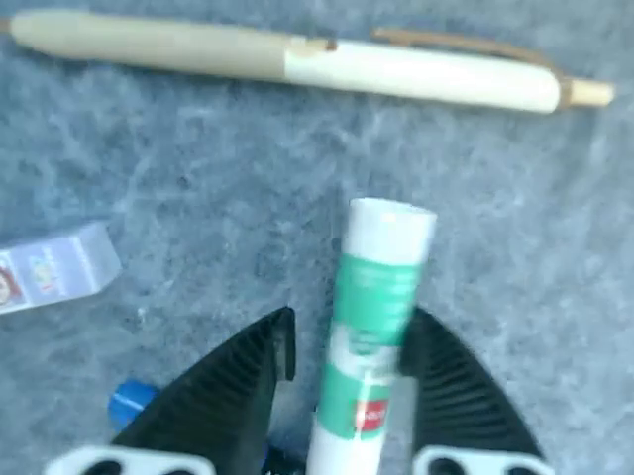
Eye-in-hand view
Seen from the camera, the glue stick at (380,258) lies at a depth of 103 mm.
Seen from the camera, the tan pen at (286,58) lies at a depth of 106 mm.
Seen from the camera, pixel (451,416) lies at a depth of 86 mm.
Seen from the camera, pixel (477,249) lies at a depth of 122 mm.
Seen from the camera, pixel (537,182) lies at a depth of 119 mm.
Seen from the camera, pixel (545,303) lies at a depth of 125 mm.
